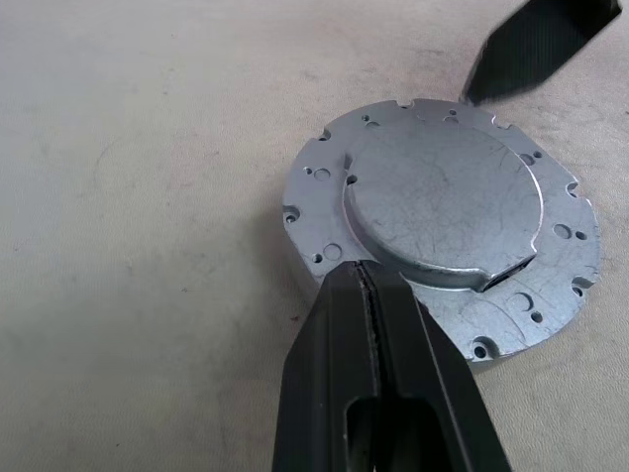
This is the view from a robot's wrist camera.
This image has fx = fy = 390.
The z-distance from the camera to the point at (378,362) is 6.0cm.
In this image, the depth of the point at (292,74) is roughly 20.2cm.
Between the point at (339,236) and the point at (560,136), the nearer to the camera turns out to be the point at (339,236).
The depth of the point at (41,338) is 11.9cm.
